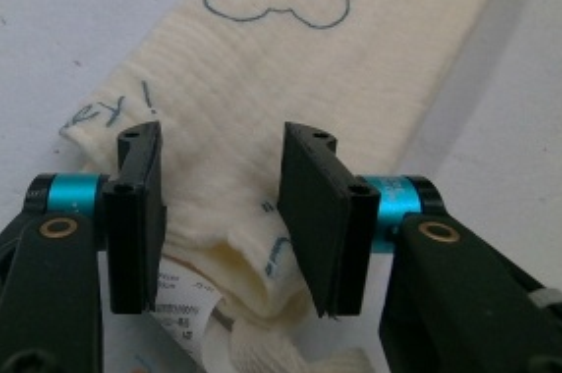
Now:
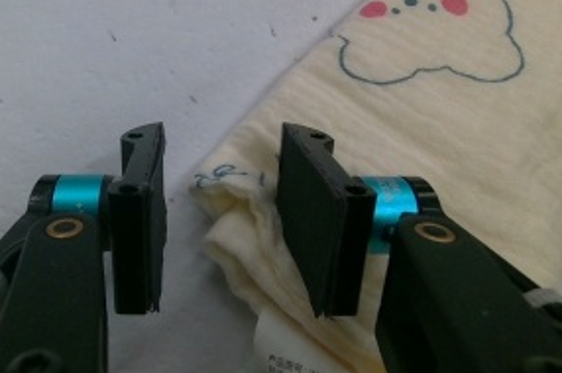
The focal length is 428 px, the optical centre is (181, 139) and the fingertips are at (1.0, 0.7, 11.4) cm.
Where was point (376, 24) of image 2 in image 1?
out of view
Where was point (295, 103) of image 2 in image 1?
[163, 39]
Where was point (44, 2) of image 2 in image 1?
out of view
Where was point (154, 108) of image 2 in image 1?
[42, 76]
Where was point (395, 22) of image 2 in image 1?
out of view
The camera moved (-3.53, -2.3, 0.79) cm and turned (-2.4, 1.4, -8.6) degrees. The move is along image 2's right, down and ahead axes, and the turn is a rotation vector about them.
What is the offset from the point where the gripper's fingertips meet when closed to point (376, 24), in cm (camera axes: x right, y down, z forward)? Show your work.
Match in image 1: out of view, so can't triangulate
Estimated depth ≈ 14.2 cm
Right of the camera = (x - centre x) * depth / focal length = (376 - 181) * 14.2 / 428 = 6.5 cm
Down from the camera = (y - centre y) * depth / focal length = (24 - 139) * 14.2 / 428 = -3.8 cm
Offset = (right, down, depth) - fingertips = (6.5, -3.8, 14.2) - (1.0, 0.7, 11.4) = (5.5, -4.5, 2.8) cm
Would the fingertips close on that exact spot? no
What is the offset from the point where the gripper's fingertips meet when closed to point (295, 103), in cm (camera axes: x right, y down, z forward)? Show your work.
Match in image 1: (163, 39)
Lens distortion: small
Without the rotation = (163, 39) rotated by (2.4, -1.4, 8.6) degrees = (169, 17)
Parallax in x = 169 - 295 = -126 px
Pixels from centre = 169 - 181 = -12 px
Depth = (focal length * move right - pixels from centre * move ahead) / parallax = (428 * (-3.53) - (-12) * 0.79) / (-126) = (-1510.84 - (-9.48)) / (-126) = -1501.36 / (-126) = 11.9 cm
Right of the camera = (x - centre x) * depth / focal length = (295 - 181) * 11.9 / 428 = 3.2 cm
Down from the camera = (y - centre y) * depth / focal length = (103 - 139) * 11.9 / 428 = -1.0 cm
Offset = (right, down, depth) - fingertips = (3.2, -1.0, 11.9) - (1.0, 0.7, 11.4) = (2.2, -1.7, 0.5) cm
Would the fingertips close on that exact spot? maybe
